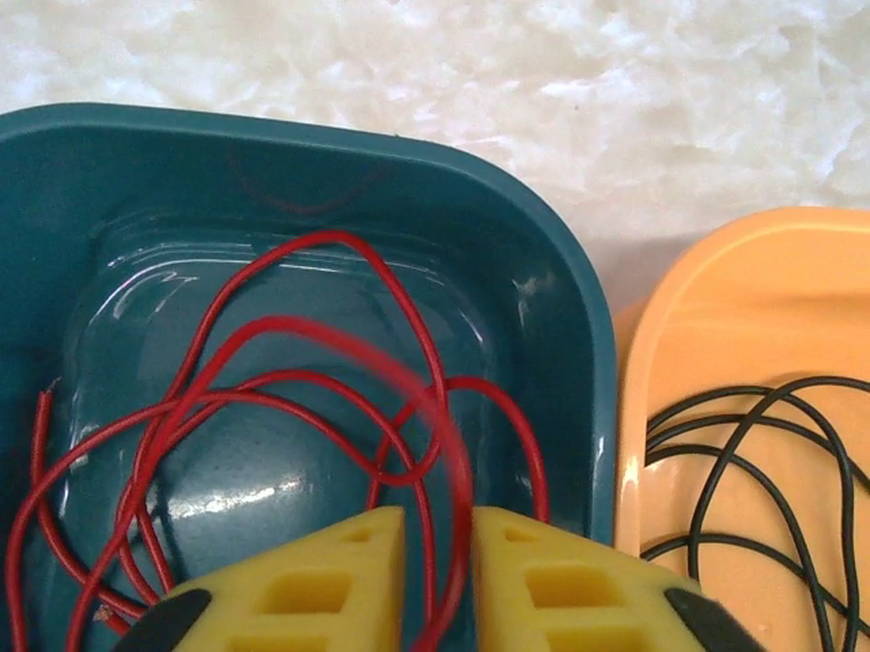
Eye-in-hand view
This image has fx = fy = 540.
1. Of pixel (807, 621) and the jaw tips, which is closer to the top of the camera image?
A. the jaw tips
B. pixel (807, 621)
A
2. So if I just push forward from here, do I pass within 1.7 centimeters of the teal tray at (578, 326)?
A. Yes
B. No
B
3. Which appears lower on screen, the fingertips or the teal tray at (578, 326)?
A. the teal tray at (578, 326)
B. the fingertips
B
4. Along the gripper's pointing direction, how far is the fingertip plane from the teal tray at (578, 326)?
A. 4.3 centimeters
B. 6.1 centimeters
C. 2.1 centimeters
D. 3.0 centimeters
A
